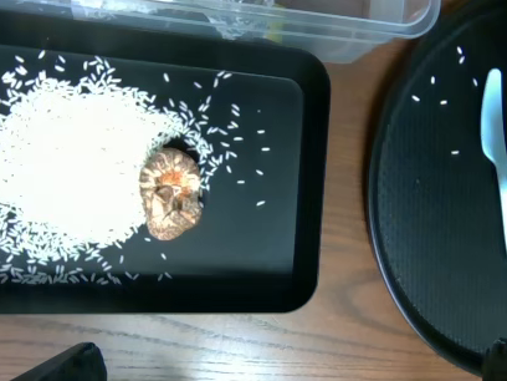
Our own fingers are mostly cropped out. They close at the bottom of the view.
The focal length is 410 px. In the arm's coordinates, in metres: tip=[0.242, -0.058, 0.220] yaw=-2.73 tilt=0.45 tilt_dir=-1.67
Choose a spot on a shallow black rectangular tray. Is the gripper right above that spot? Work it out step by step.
Shallow black rectangular tray: pixel (244, 260)
Where the gripper would land: (227, 241)
Gap right in the picture ≈ 0.013 m
Gap up in the picture ≈ -0.015 m
Picture right, in the arm's axes = (cos(yaw), sin(yaw)) = (cos(-2.73), sin(-2.73)) = (-0.916, -0.400)
Picture up, in the arm's axes = (-sin(yaw), cos(yaw)) = (0.400, -0.916)
Move = gap right * picture right + gap up * picture up = 0.013 * (-0.916, -0.400) + (-0.015) * (0.400, -0.916) = (-0.018, 0.009) m
Target = tip + move = (0.242, -0.058) + (-0.018, 0.009) = (0.224, -0.049) m
Distance to move = sqrt((-0.018)^2 + 0.009^2) = 0.02012 m
Lined up (within 0.02 m)? 0.02012 >= 0.02, so no
